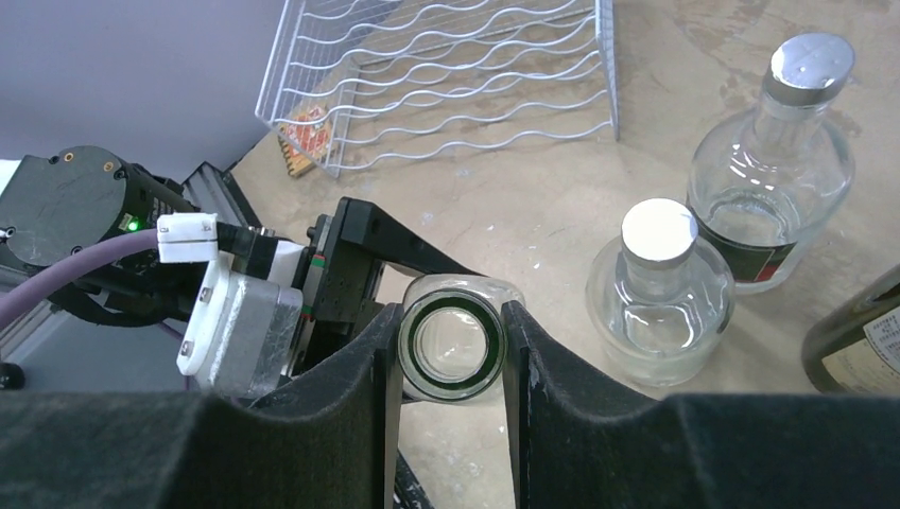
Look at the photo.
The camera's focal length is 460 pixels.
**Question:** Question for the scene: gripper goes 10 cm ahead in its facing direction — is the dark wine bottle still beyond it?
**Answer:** no

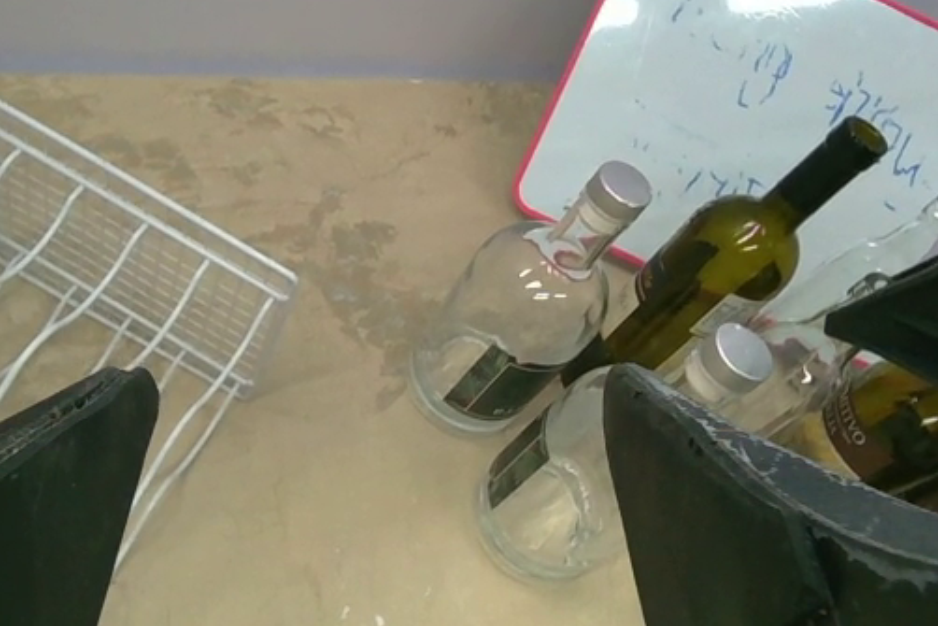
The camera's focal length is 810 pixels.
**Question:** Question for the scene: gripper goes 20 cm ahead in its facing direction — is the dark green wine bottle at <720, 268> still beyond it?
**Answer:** yes

